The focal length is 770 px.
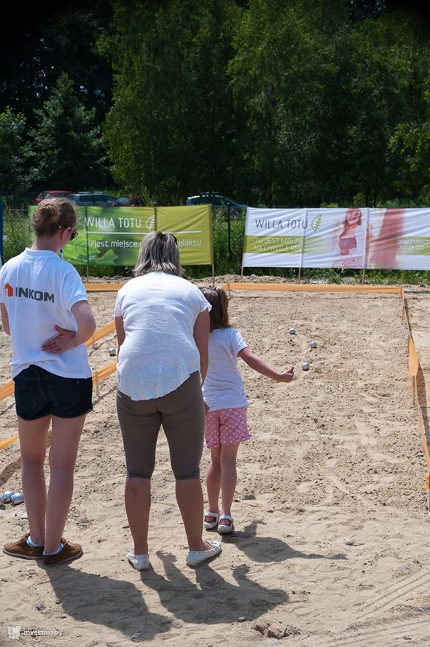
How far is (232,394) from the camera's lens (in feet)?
15.3

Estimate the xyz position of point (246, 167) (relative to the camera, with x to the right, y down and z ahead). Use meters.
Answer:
(1.23, -6.15, 30.36)

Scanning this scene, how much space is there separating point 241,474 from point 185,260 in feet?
35.9

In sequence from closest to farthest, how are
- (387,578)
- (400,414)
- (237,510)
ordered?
(387,578), (237,510), (400,414)

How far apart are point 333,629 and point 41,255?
2.33m

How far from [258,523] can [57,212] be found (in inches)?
93.5

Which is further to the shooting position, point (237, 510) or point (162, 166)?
point (162, 166)

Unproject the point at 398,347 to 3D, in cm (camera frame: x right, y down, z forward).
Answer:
(241, 31, 1013)

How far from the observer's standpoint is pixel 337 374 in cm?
893

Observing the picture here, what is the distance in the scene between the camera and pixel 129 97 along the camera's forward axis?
99.1 ft

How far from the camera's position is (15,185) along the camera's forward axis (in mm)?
41812

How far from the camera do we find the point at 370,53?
89.0 ft

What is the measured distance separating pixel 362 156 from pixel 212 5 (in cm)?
886

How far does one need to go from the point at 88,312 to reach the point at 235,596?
162cm

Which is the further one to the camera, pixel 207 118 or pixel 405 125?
pixel 207 118

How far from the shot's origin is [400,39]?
34.2 metres

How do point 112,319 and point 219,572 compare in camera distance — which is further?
point 112,319

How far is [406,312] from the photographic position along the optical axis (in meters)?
12.5

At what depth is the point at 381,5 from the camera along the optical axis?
141 ft

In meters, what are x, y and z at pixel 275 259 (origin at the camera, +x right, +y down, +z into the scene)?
(1.31, -1.39, 16.62)

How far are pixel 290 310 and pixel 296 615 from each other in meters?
9.35

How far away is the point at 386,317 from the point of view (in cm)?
1225

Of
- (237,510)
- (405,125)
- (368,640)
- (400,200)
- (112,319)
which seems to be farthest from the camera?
(400,200)
